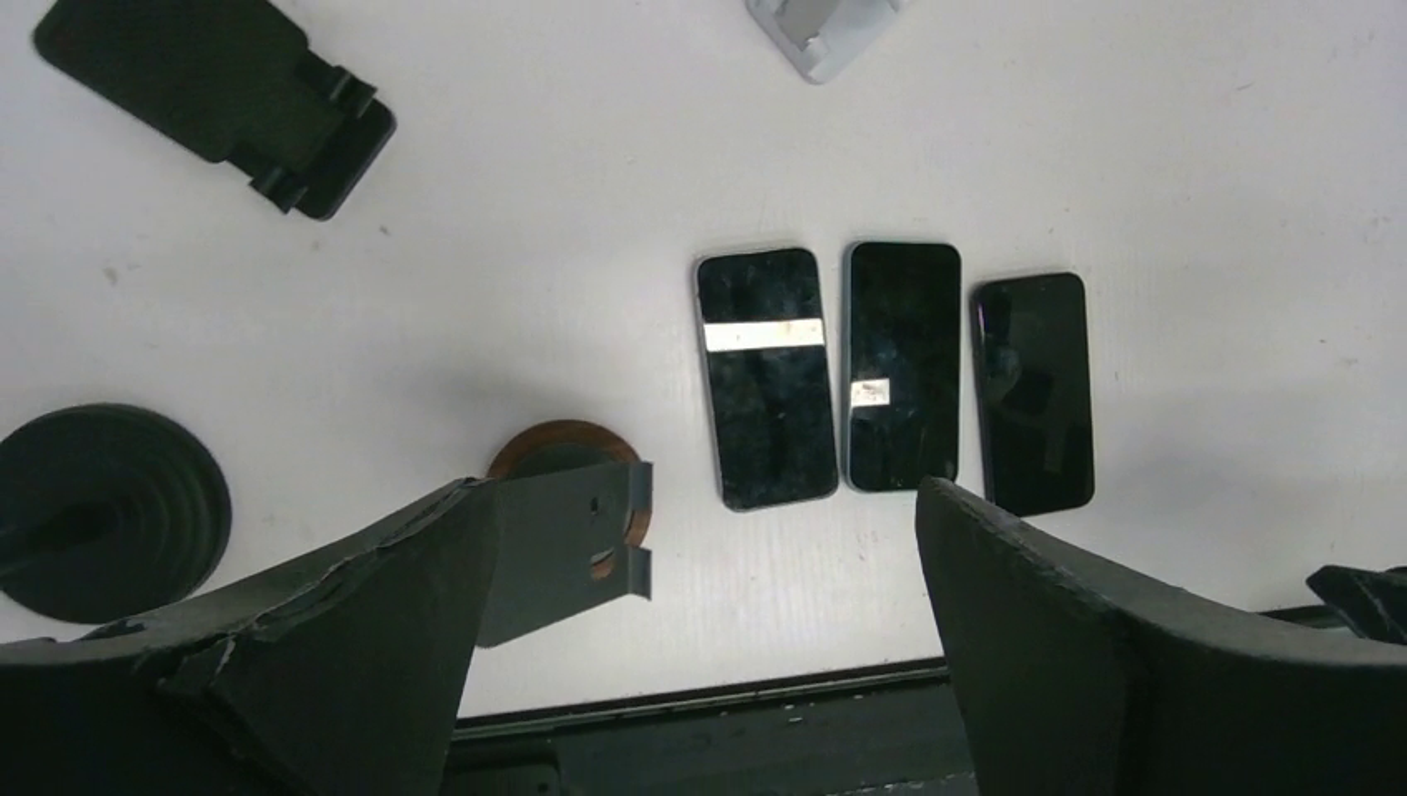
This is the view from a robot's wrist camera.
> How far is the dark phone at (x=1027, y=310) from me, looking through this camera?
433 millimeters.
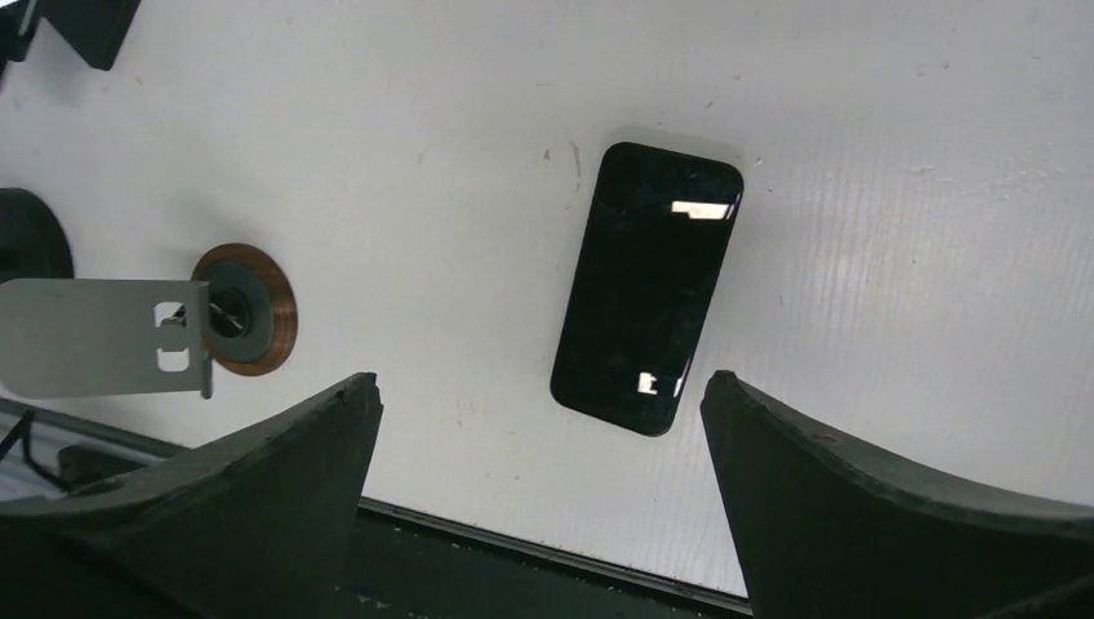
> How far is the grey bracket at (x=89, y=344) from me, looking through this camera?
305 millimeters.
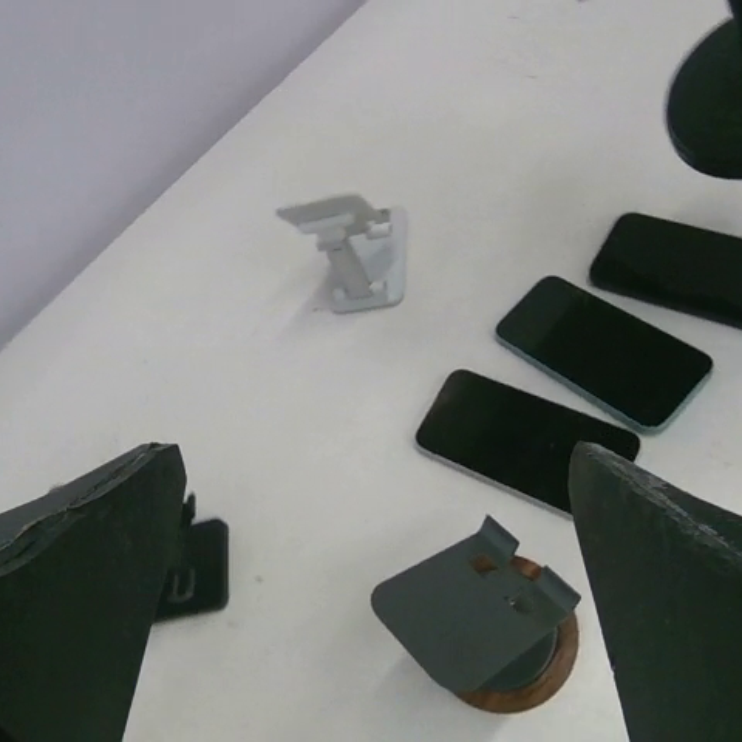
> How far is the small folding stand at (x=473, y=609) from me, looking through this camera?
344 millimeters.
